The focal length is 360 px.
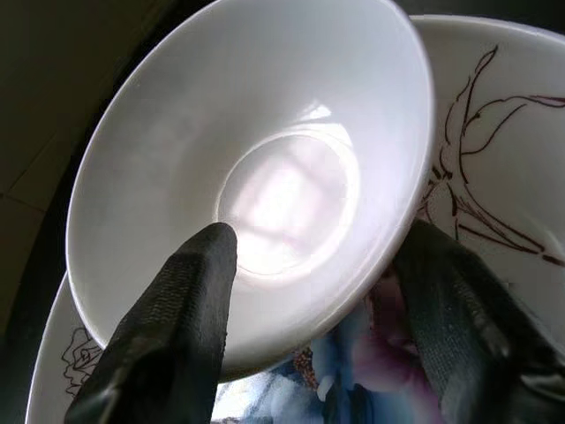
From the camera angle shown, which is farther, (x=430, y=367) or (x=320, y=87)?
(x=320, y=87)

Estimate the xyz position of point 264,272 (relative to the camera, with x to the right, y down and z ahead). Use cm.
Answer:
(-0.7, 2.4, 13.3)

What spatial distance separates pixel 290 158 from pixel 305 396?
0.085 m

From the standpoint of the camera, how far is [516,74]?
0.331 ft

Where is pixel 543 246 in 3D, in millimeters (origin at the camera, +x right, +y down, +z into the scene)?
(71, 10, 97)

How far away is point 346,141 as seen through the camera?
12.6cm

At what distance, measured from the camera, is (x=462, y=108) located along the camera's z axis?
0.112 meters

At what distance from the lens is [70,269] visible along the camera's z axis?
4.74 inches

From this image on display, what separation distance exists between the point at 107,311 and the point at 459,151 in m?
0.124

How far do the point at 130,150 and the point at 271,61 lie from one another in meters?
0.065

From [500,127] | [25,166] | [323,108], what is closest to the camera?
[500,127]

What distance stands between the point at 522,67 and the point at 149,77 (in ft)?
0.397

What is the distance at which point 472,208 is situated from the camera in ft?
0.360

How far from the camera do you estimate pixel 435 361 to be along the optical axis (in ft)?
0.246

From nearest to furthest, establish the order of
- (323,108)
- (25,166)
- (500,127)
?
(500,127) < (323,108) < (25,166)

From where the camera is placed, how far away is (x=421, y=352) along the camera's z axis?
8.2cm

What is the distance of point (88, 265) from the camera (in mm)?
124

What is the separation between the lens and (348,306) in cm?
7.2

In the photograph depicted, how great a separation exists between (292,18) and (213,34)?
0.031 metres

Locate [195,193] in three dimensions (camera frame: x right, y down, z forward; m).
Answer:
(-0.037, -0.006, 0.150)

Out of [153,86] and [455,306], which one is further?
[153,86]

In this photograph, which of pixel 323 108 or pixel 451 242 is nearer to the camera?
pixel 451 242

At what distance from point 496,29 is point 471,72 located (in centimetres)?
1.2
